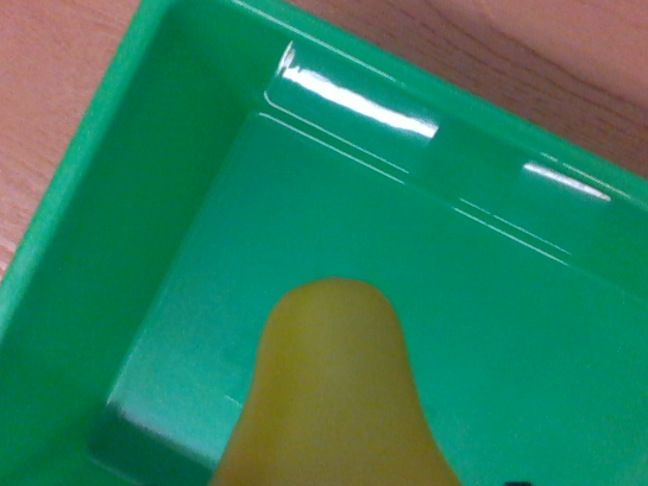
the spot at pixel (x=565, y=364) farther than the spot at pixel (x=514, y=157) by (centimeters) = 10.5
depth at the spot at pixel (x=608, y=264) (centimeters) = 39.3
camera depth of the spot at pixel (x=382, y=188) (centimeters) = 41.7
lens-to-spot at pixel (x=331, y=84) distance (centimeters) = 33.7
